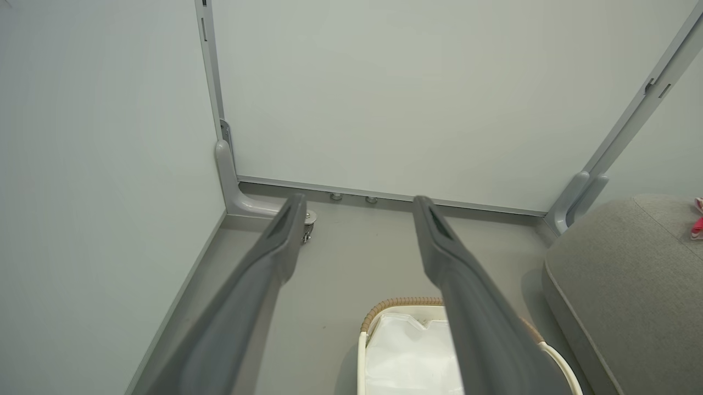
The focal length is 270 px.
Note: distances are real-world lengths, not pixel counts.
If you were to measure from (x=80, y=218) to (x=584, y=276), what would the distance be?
0.76 meters

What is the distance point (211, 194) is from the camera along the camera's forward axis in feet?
1.76

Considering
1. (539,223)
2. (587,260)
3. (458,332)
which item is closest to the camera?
(458,332)

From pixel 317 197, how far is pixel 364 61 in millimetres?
427

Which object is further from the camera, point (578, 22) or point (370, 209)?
point (370, 209)

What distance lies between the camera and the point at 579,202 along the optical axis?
78.4cm

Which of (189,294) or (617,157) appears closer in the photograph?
(189,294)

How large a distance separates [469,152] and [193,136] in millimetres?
622

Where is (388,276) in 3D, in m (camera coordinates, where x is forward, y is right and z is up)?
(0.645, 0.088, -0.214)

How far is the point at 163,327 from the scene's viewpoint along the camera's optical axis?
416 millimetres

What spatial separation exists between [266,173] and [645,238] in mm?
791

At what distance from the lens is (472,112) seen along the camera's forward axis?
627mm

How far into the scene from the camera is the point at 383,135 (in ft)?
2.17

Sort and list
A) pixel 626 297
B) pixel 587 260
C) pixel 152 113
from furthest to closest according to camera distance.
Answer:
1. pixel 587 260
2. pixel 626 297
3. pixel 152 113

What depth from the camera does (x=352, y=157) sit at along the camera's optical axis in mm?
699

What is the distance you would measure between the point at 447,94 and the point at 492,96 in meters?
0.10

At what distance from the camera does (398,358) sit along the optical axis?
0.44 meters

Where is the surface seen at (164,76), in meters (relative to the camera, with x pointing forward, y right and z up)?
(0.345, -0.250, 0.149)

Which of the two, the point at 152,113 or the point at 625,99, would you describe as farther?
the point at 625,99

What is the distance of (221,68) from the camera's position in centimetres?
56.1

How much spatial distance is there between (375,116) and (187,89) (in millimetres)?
383

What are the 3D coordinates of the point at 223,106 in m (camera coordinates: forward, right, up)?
(0.610, -0.297, 0.190)

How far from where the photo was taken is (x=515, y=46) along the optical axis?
21.30 inches
